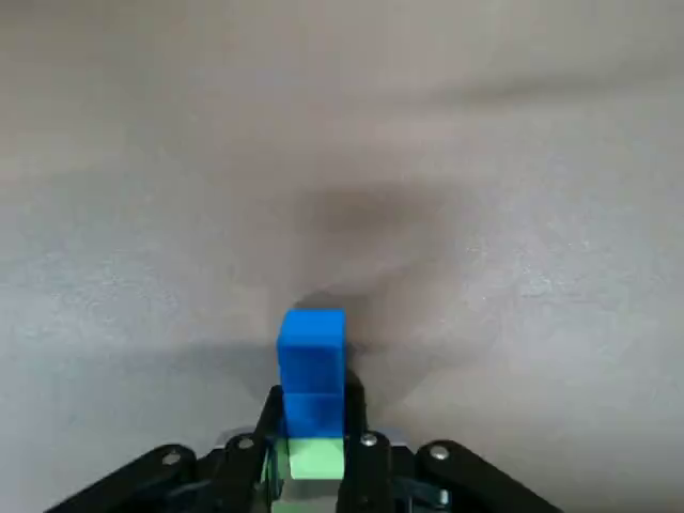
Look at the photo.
blue cube visible: True.
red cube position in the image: Not found.
